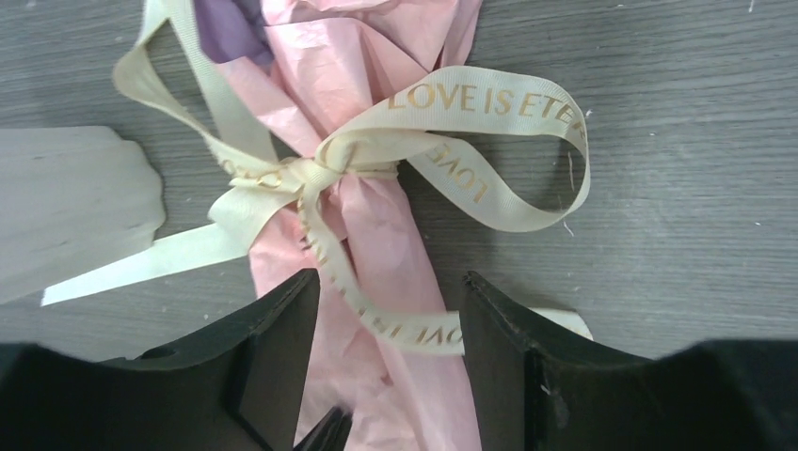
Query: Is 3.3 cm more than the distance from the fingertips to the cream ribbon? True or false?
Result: False
